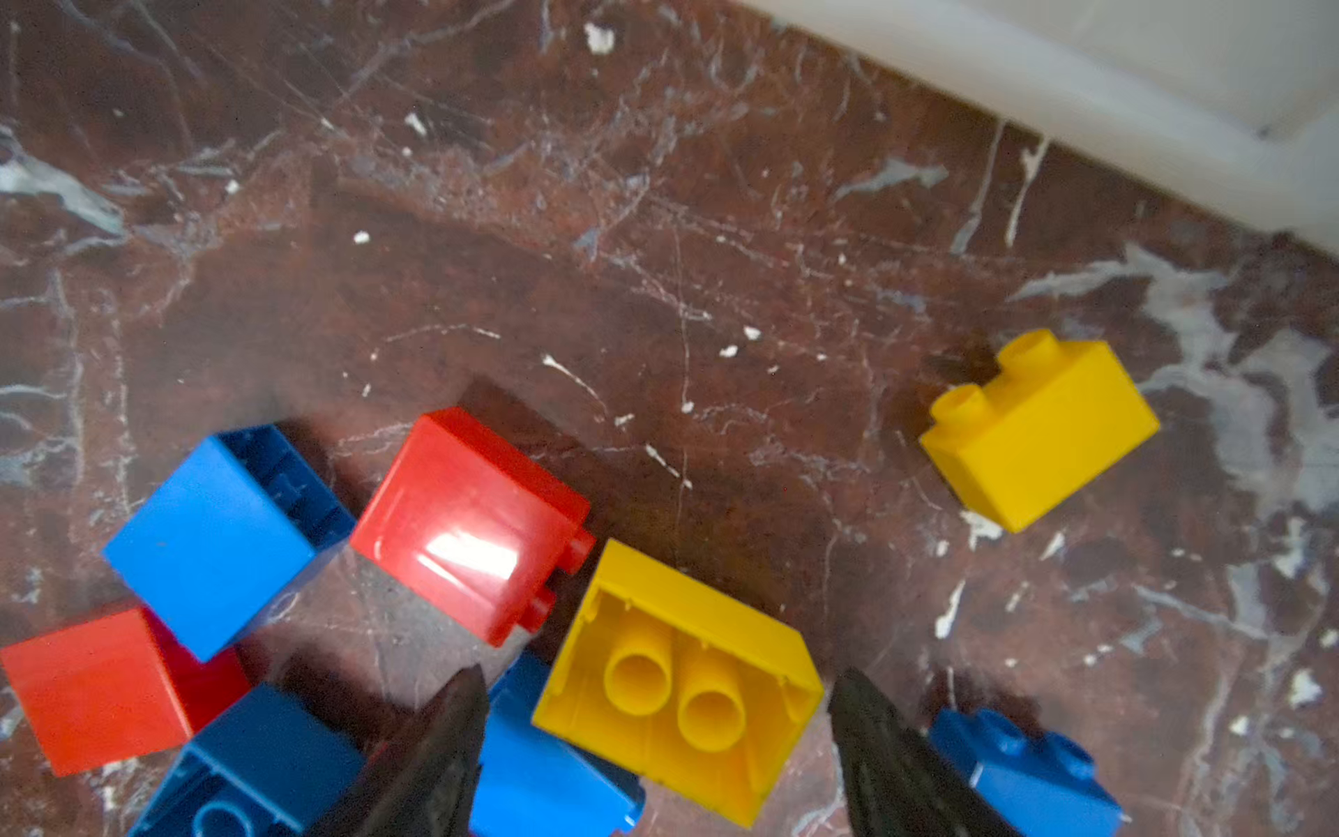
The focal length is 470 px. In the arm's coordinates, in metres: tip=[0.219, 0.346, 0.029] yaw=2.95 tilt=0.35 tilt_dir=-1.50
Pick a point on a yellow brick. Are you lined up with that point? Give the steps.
Yellow brick: at (695, 616)
Going straight down, the gripper lands at: (648, 689)
Offset right in the picture ~ 0.009 m
Offset up in the picture ~ 0.015 m
Picture right, in the arm's axes = (cos(yaw), sin(yaw)) = (cos(2.95), sin(2.95)) = (-0.982, 0.190)
Picture up, in the arm's axes = (-sin(yaw), cos(yaw)) = (-0.190, -0.982)
Move = offset right * picture right + offset up * picture up = 0.009 * (-0.982, 0.190) + 0.015 * (-0.190, -0.982) = (-0.012, -0.013) m
Goal = tip + move = (0.219, 0.346) + (-0.012, -0.013) = (0.207, 0.333) m
Distance to move = sqrt((-0.012)**2 + (-0.013)**2) = 0.018 m
Lined up (within 0.02 m)? 0.018 < 0.02, so yes
